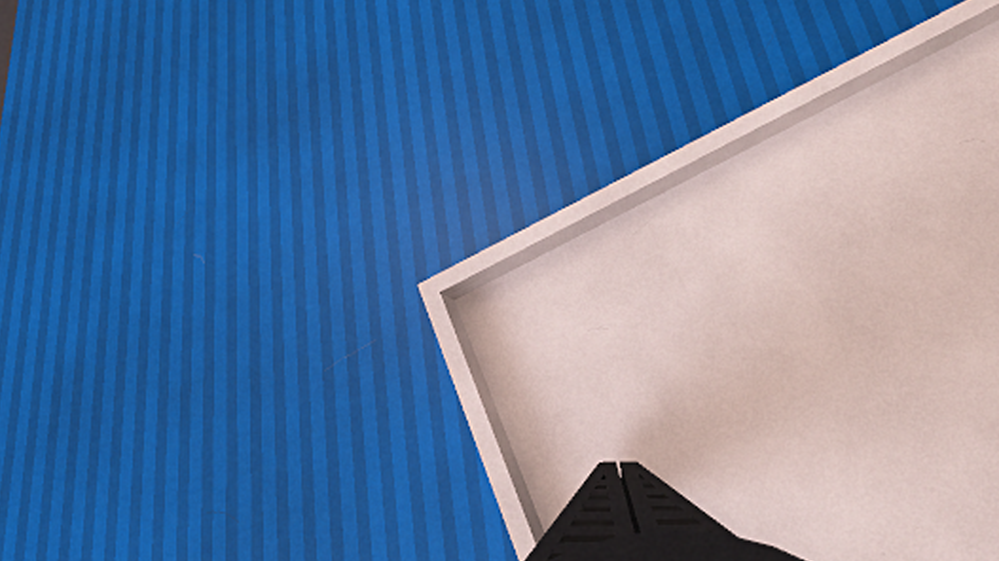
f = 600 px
How much up or down, in gripper terms, separates the jaws' aim from the tray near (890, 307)? up 46 mm
Gripper needs to go left or right to reach the tray? right
Fingertip proximity: point (133, 105) or point (345, 294)? point (345, 294)
